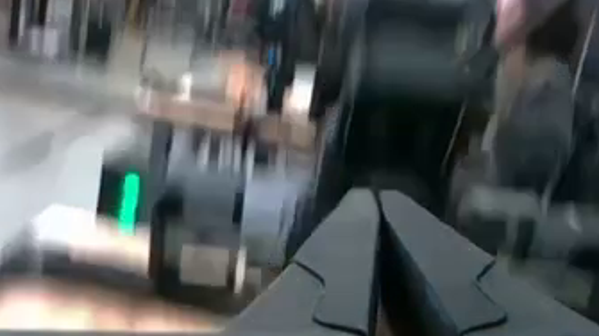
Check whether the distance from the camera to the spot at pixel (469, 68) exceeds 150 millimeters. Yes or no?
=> Yes
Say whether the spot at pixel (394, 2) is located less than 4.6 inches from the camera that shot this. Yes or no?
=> No
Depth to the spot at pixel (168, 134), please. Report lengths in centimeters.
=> 177.5 centimeters
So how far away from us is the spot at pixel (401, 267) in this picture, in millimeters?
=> 84 millimeters
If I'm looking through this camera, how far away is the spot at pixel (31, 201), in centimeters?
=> 285.5 centimeters
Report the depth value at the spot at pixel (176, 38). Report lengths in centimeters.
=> 533.1 centimeters
